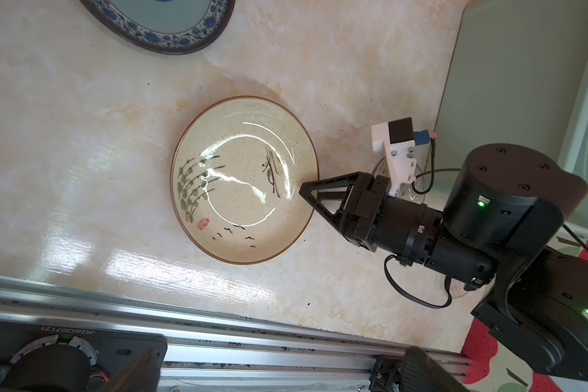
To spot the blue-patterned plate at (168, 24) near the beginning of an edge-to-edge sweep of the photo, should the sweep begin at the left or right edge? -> Left.
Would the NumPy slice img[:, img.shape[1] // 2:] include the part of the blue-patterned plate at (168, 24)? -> No.
